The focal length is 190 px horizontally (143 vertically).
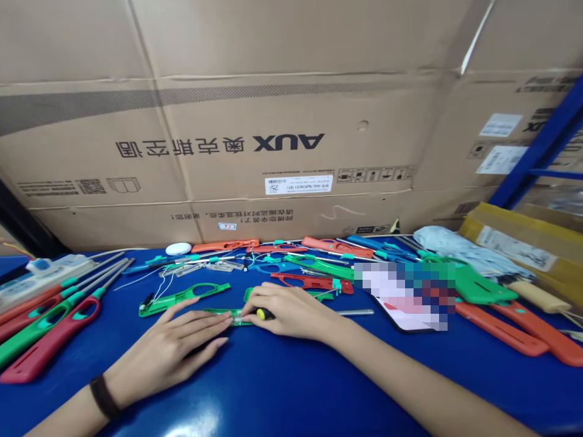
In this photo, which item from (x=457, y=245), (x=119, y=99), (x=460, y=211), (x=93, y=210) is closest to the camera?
(x=119, y=99)

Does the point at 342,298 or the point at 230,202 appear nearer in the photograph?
the point at 342,298

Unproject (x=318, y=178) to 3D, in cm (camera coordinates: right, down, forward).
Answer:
(5.4, -11.3, 42.9)

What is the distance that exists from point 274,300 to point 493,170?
62.0cm

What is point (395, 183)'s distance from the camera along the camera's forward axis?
1.554 ft

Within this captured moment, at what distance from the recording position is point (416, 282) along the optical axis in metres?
0.413

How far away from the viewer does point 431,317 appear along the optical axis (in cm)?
32.4

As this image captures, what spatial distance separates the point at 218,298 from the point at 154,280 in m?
0.154

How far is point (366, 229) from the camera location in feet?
1.865

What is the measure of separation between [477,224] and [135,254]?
0.809 metres

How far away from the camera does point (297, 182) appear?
42.4cm

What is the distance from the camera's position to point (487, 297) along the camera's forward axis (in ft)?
1.144

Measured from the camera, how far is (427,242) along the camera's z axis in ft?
1.713

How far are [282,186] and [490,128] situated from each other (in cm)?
43.7

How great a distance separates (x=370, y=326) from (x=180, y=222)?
44.8 centimetres

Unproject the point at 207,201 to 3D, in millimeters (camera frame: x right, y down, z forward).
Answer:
(-191, -52, 414)

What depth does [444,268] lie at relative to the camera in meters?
0.386

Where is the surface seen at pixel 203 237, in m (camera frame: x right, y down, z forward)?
(-0.234, 0.066, 0.480)

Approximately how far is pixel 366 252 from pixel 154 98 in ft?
1.885

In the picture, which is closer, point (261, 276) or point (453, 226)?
point (261, 276)

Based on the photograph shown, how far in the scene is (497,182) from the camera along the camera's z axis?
557mm

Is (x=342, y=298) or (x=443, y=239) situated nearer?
(x=342, y=298)

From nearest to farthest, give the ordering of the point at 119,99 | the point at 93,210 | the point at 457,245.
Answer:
the point at 119,99, the point at 93,210, the point at 457,245
